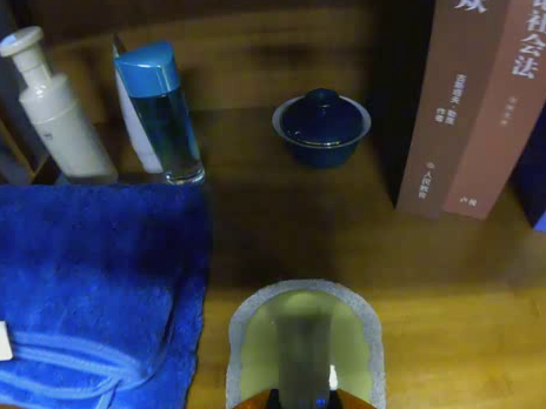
Distance of the white bottle @ (57, 109) from the lens? Use a full sentence. Relative to the camera, the white bottle @ (57, 109) sits at a depth of 0.254m.
Need to know the nearer one: the blue bottle @ (159, 109) or the folded blue towel @ (68, 303). Use a full sentence. Between the folded blue towel @ (68, 303) and the blue bottle @ (159, 109), the nearer to the camera turns out to be the folded blue towel.
Tell me the distance from the viewpoint to the wooden countertop @ (510, 315). Use a full sentence. From the lens, the wooden countertop @ (510, 315) is about 0.211m away.
The spot at (31, 94) or the spot at (335, 2), which one's closer? Use a full sentence. When the spot at (335, 2) and the spot at (31, 94) are compared by distance to the camera, the closer is the spot at (31, 94).
quick check: the spot at (52, 363) or the spot at (432, 256) closer to cam? Use a full sentence. Of the spot at (52, 363) and the spot at (432, 256), the lower depth value goes to the spot at (52, 363).
What's the z-distance of the dark blue lidded cup @ (321, 127) from the camera? Use a full sentence. The z-distance from the camera to the dark blue lidded cup @ (321, 127) is 0.284m.
Find how much deeper the spot at (4, 155) is than the spot at (192, 242) in this image. Use a full sentence. The additional distance from the camera to the spot at (4, 155), beyond the spot at (192, 242), is 0.048m.
How far away from the viewer does the spot at (254, 4) sit? Use a full sentence. The camera is separated from the spot at (254, 4) by 0.289m.
